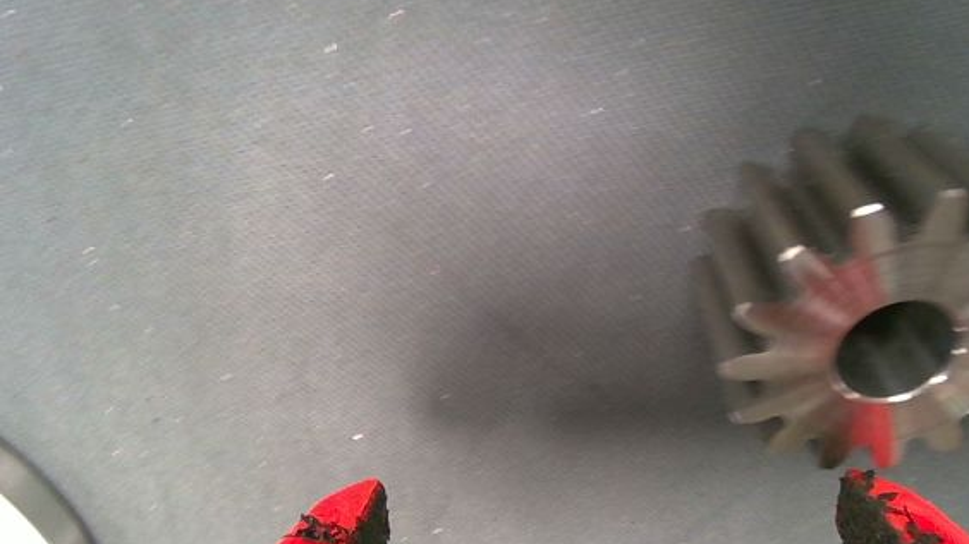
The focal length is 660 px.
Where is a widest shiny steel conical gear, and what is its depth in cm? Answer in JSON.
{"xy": [868, 296], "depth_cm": 7.6}
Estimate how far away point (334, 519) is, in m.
0.079
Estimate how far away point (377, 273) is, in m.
0.102
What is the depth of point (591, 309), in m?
0.106
